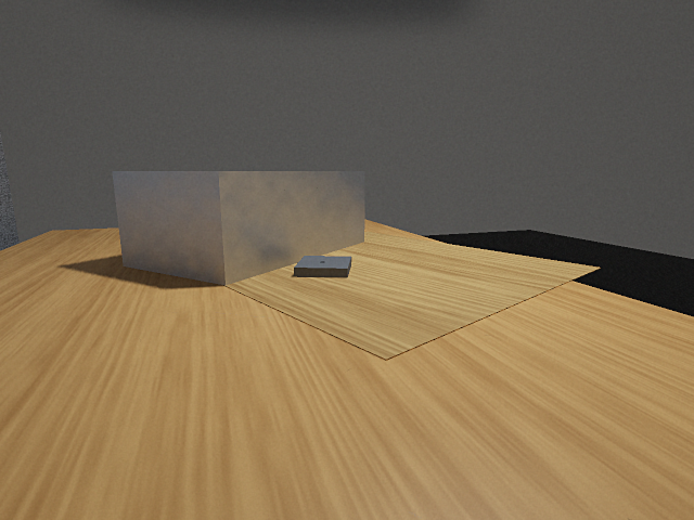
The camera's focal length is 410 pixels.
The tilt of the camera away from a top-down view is 78°.
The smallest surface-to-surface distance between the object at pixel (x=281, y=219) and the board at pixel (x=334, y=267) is 1.3cm.
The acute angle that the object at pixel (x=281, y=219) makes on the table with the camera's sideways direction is 60°.
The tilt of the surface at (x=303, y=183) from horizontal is 90°.
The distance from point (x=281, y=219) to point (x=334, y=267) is 9.8cm.
